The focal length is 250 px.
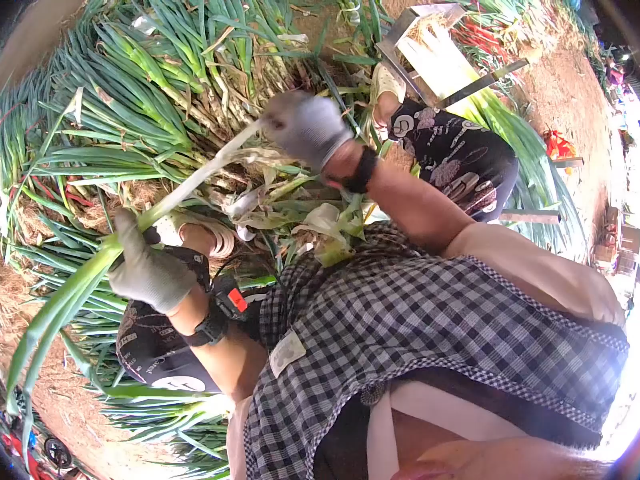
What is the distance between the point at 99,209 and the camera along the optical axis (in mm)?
525

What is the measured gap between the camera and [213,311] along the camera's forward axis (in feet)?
0.90

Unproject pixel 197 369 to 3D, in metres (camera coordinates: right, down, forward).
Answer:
(-0.189, 0.202, 0.309)

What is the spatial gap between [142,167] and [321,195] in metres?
0.53

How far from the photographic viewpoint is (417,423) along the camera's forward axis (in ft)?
0.43

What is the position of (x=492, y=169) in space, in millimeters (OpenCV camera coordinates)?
(319, -129, 358)

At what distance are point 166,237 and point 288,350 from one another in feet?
1.89

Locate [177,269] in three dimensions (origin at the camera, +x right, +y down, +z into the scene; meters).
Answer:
(-0.162, 0.033, 0.244)

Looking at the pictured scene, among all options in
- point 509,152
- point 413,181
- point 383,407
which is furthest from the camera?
point 509,152

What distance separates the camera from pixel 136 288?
0.21m

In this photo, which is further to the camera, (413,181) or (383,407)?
(413,181)

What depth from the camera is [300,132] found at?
10.57 inches

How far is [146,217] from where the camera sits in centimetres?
22.9

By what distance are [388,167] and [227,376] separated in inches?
13.93

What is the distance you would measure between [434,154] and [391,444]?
55.2cm

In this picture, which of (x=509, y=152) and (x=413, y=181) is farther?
(x=509, y=152)

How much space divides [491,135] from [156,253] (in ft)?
1.85

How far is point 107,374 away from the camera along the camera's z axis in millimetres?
542

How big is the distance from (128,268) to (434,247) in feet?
1.31

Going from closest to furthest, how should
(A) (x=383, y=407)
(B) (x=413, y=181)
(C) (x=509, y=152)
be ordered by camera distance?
(A) (x=383, y=407), (B) (x=413, y=181), (C) (x=509, y=152)

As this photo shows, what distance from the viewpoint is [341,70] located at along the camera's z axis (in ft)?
2.24

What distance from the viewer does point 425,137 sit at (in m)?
0.51
